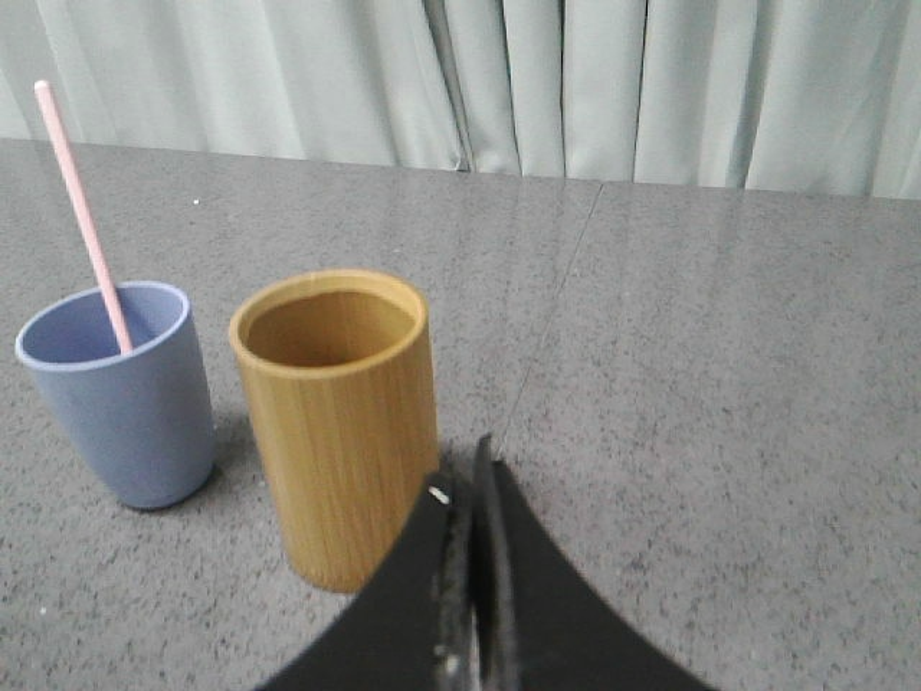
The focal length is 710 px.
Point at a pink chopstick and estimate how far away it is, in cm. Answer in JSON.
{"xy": [43, 89], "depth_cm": 35.2}
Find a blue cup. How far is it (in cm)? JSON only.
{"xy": [133, 411], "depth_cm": 33.2}
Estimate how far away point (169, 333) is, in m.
0.333
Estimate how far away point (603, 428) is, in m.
0.420
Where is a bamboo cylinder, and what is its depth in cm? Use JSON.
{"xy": [331, 344], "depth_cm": 33.8}
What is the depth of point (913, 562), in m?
0.332
